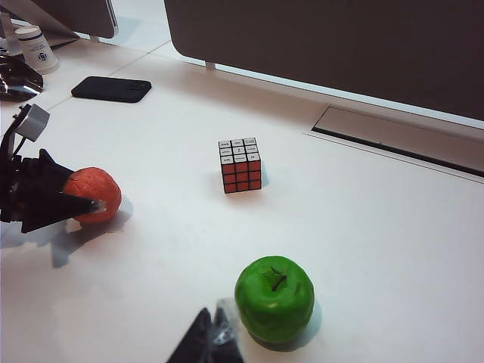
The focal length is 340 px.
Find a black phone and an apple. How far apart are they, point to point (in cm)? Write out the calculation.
Black phone: at (110, 88), depth ≈ 76.3 cm
Apple: at (274, 297), depth ≈ 32.5 cm
Gap across the image ≈ 45.1 cm
Depth gap = 76.3 − 32.5 = 43.8 cm
Straight-line distance = √(gap across the image² + depth gap²) = √(45.1² + 43.8²) = 62.9 cm
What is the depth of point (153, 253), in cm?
44.9
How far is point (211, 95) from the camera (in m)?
0.747
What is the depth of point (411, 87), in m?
0.625
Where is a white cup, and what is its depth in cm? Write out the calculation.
Pixel: (37, 47)
Edges: (24, 56), (47, 43)
Span in the image = √((47 − 24)² + (56 − 43)²) = 26 px
Actual span ≈ 6.3 cm
Depth = focal length × actual span ÷ span in the image = 340 × 6.3 ÷ 26 = 82.4 cm
